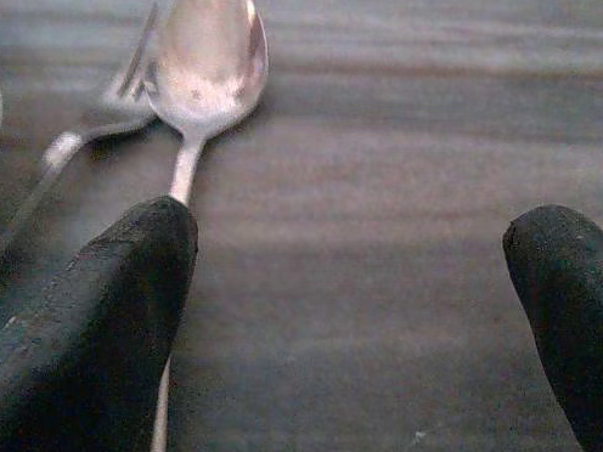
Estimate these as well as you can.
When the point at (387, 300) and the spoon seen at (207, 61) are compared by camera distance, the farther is the spoon seen at (207, 61).
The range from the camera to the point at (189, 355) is 4 in.
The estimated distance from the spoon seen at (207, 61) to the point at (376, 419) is 5 in.
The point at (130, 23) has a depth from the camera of 7 in.
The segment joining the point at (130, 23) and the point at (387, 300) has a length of 6 in.
